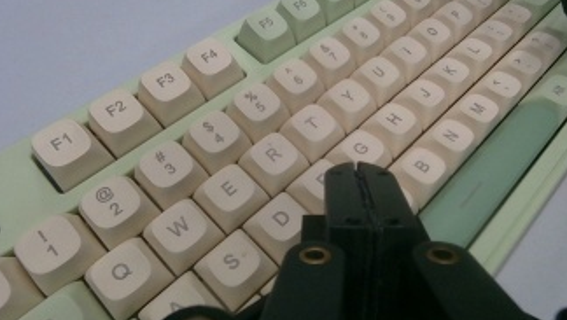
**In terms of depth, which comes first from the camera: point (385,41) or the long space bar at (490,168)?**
long space bar at (490,168)

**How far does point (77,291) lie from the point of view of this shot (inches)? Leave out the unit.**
4.1

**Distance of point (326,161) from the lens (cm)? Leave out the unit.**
12.8

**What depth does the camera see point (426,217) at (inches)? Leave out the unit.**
4.6

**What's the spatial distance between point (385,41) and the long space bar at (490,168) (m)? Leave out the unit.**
0.071

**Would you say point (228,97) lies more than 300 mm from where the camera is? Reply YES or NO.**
NO

